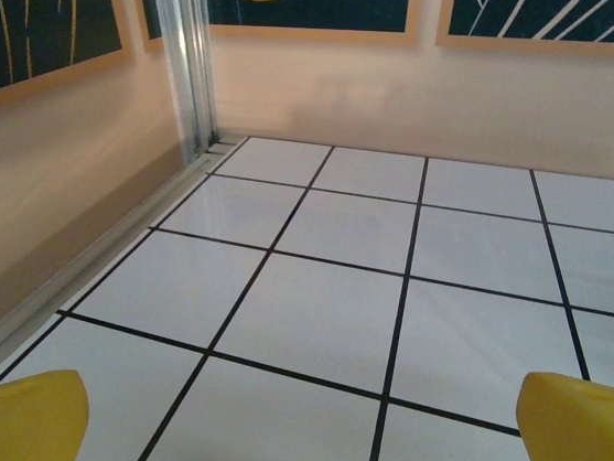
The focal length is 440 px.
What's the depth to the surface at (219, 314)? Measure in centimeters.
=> 26.7 centimeters
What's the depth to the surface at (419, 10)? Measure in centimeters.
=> 42.0 centimeters
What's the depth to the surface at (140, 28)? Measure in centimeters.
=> 42.6 centimeters
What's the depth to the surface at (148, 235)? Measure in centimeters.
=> 33.9 centimeters
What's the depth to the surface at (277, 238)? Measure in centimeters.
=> 33.7 centimeters
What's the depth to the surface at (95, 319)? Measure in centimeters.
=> 26.3 centimeters
